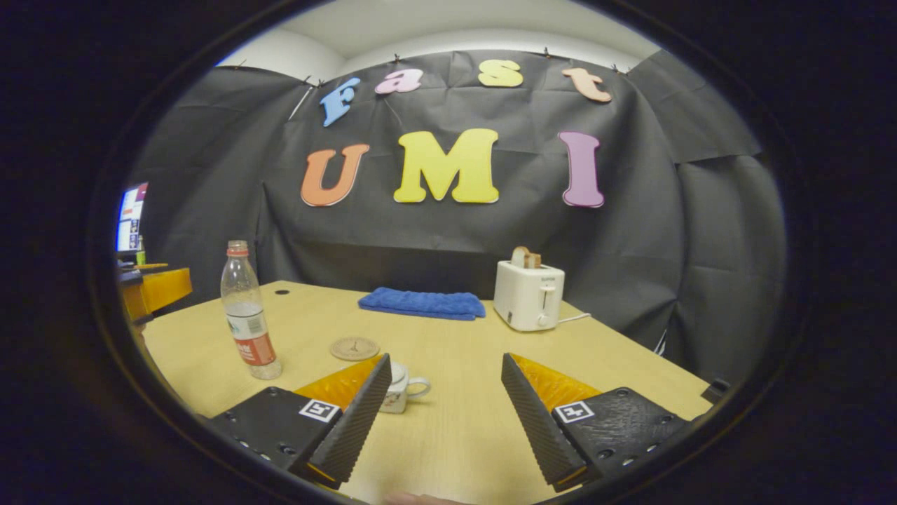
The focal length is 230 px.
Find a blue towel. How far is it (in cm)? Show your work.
Pixel: (459, 306)
Endpoints: (360, 299), (483, 307)
Apparent span = √((483 − 360)² + (307 − 299)²) = 123 px
Real span ≈ 37.6 cm
Depth = focal length × real span ÷ apparent span = 230 × 37.6 ÷ 123 = 70.3 cm
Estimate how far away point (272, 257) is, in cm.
83.6
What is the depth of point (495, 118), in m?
0.649
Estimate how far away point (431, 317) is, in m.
0.628
